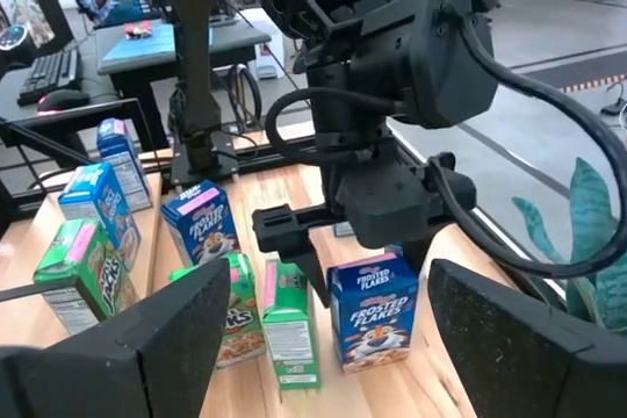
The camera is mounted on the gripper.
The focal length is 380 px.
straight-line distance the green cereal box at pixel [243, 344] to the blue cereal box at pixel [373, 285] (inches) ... 6.4
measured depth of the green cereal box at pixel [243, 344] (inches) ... 15.7
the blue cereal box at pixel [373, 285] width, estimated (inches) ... 3.1
